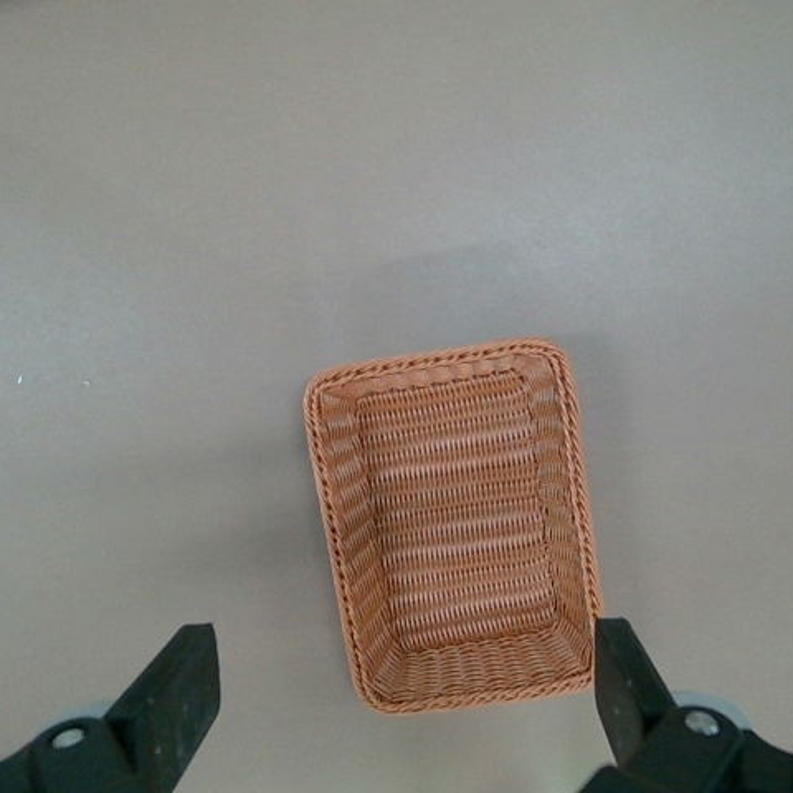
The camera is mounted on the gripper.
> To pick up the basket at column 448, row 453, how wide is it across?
24.3 centimeters
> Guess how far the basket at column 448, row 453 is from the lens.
63.1 centimeters
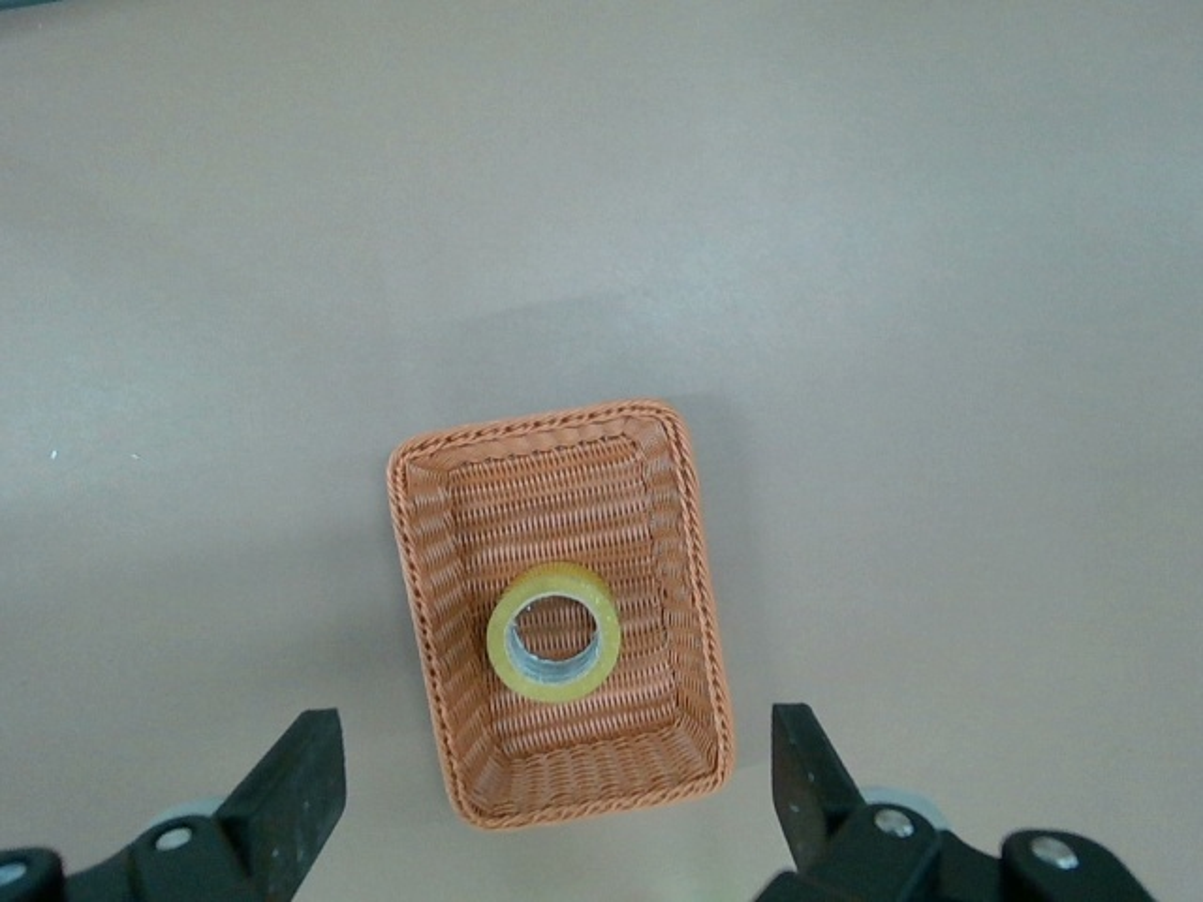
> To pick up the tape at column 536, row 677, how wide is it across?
10.9 centimeters
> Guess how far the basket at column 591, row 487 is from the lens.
63.2 centimeters
